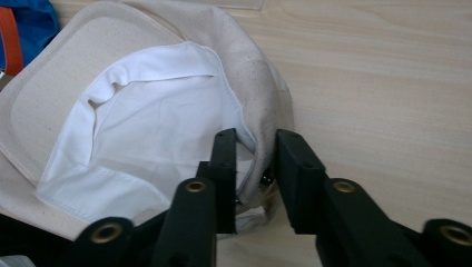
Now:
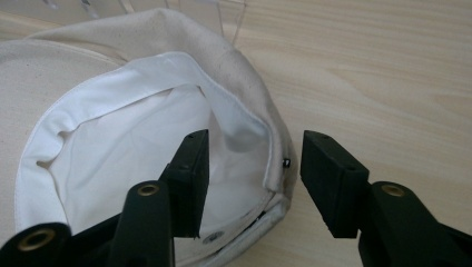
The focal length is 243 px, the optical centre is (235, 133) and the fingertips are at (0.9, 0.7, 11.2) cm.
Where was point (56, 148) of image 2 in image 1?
[107, 95]
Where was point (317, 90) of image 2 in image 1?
[345, 24]
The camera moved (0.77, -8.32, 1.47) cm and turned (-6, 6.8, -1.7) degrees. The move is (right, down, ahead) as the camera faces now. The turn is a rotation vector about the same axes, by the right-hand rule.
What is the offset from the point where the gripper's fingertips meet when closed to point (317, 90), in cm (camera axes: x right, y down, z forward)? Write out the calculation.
Same point in image 1: (345, 24)
Lens distortion: small
With the camera's turn undone = (345, 24) rotated by (6, -6.8, 1.7) degrees = (320, 1)
Parallax in y = 1 - 90 = -89 px
Pixels from centre = 1 - 133 = -132 px
Depth = (focal length * move down - pixels from centre * move ahead) / parallax = (243 * (-8.32) - (-132) * 1.47) / (-89) = (-2021.76 - (-194.04)) / (-89) = -1827.72 / (-89) = 20.5 cm
Right of the camera = (x - centre x) * depth / focal length = (317 - 235) * 20.5 / 243 = 6.9 cm
Down from the camera = (y - centre y) * depth / focal length = (90 - 133) * 20.5 / 243 = -3.6 cm
From the fingertips = (right, down, depth) - fingertips = (6.9, -3.6, 20.5) - (0.9, 0.7, 11.2) = (6.0, -4.3, 9.3) cm
Would the fingertips close on that exact spot? no
